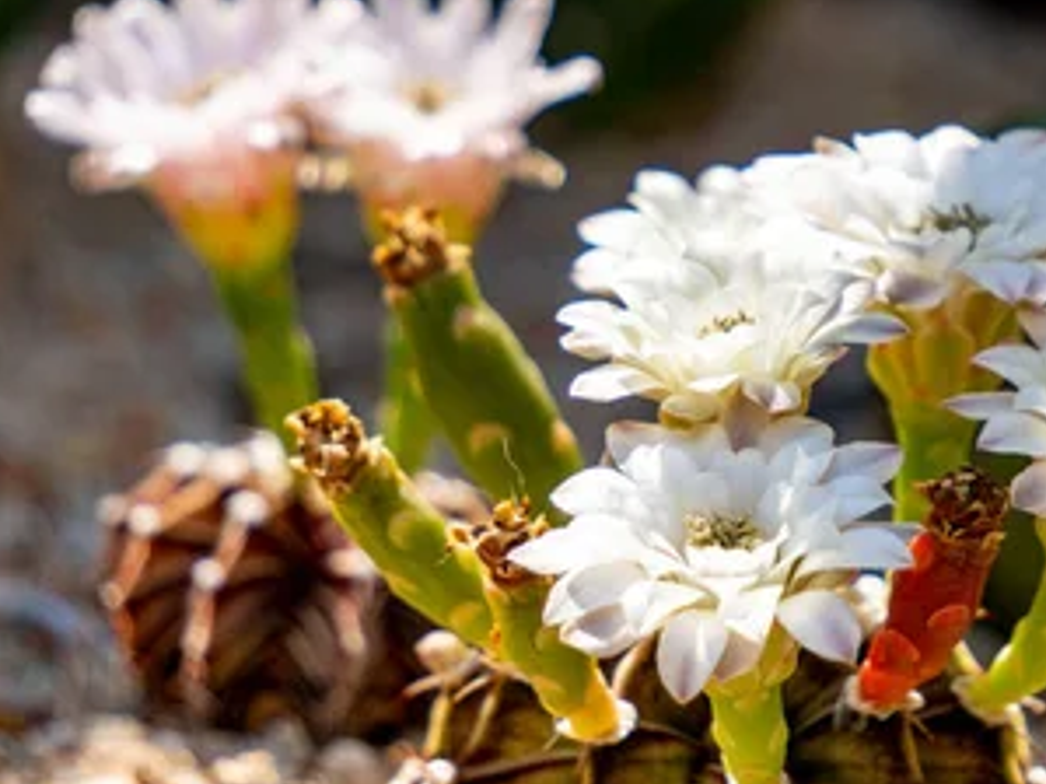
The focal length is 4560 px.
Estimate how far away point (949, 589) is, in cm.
43.1
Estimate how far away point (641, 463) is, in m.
0.43
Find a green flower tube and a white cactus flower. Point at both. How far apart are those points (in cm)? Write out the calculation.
Green flower tube: pixel (474, 365), depth ~ 46.0 cm
White cactus flower: pixel (960, 211), depth ~ 45.0 cm
Difference across the image ~ 5.1 cm
Depth difference = 46.0 - 45.0 = 1.0 cm
Distance = sqrt(difference across the image**2 + depth difference**2) = sqrt(5.1**2 + 1.0**2) = 5.2 cm
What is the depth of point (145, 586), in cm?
55.5
